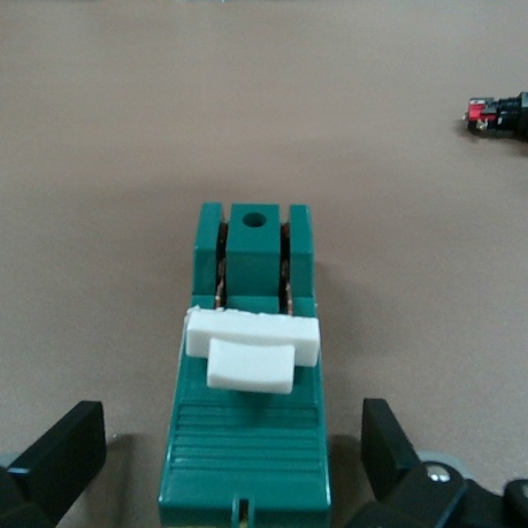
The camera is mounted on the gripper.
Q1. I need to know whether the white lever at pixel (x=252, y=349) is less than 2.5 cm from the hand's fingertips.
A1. No.

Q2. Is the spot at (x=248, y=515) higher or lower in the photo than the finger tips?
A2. Lower.

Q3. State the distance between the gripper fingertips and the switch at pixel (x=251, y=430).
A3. 5.1 cm.

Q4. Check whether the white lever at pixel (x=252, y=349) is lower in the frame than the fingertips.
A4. No.

